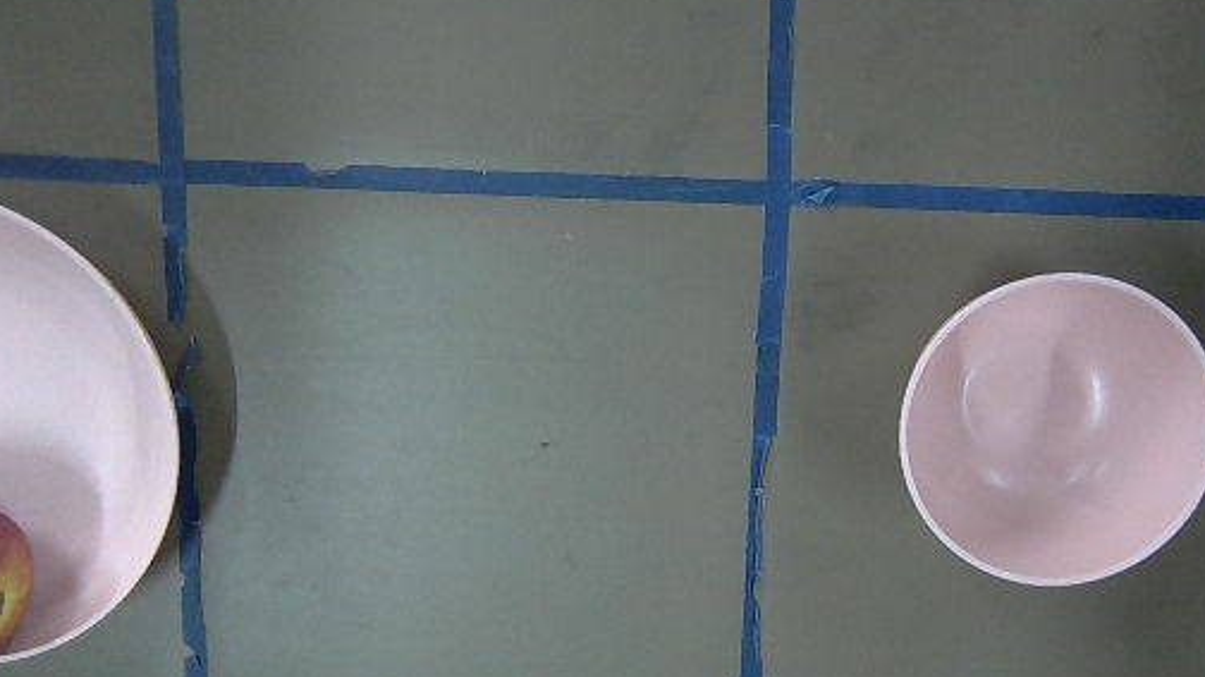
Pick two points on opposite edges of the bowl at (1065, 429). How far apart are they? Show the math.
Actual size ≈ 11.9 cm
Edges: (1023, 278), (1098, 580)
Size in pixels = √((1098 − 1023)² + (580 − 278)²) = 311 px
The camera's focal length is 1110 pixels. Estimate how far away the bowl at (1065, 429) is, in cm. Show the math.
Depth = focal length × actual size ÷ size in pixels = 1110 × 11.9 ÷ 311 = 42.5 cm
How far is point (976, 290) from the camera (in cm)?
45.7
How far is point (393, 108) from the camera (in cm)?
44.0
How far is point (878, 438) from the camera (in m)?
0.467
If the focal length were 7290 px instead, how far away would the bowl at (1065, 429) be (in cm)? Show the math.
Depth = focal length × actual size ÷ size in pixels = 7290 × 11.9 ÷ 311 = 278.9 cm
